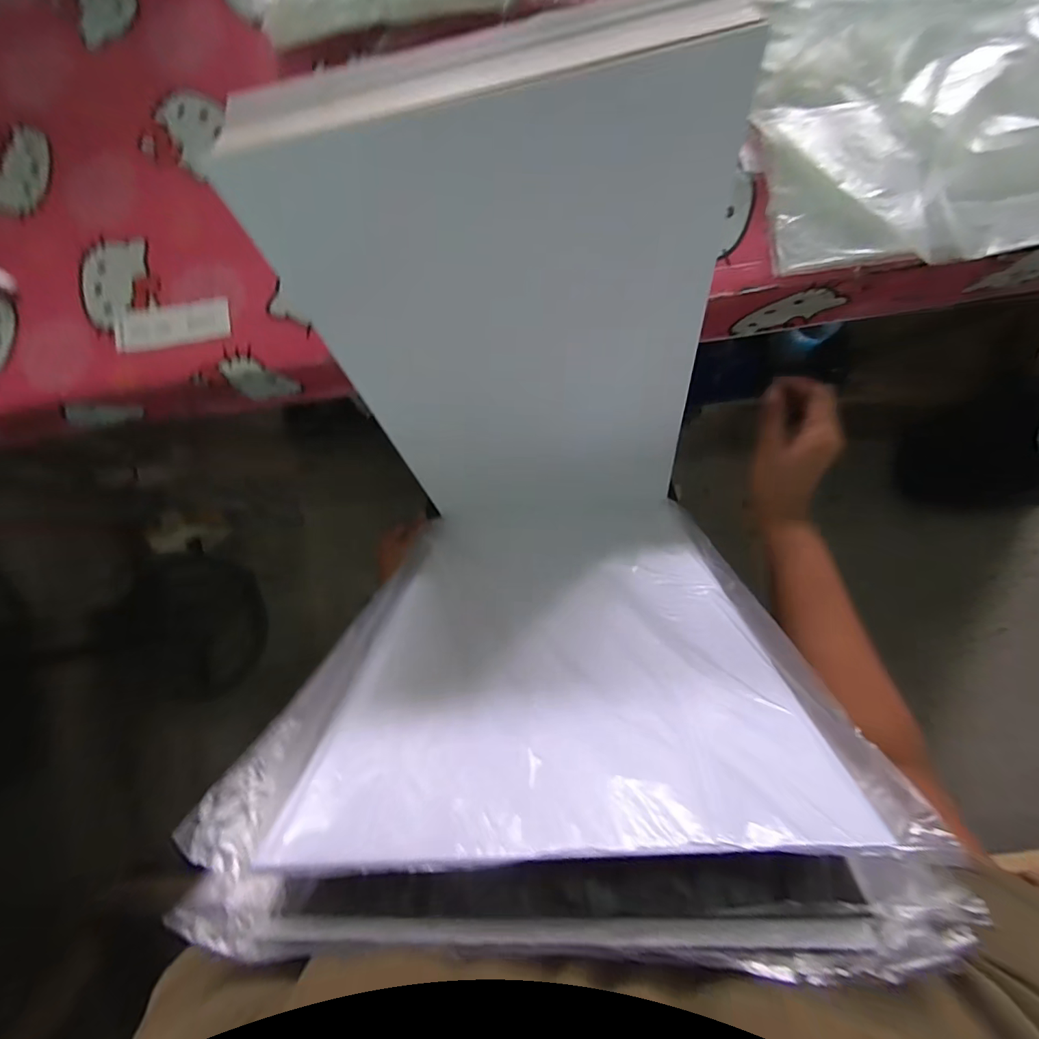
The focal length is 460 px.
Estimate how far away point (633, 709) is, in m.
0.305
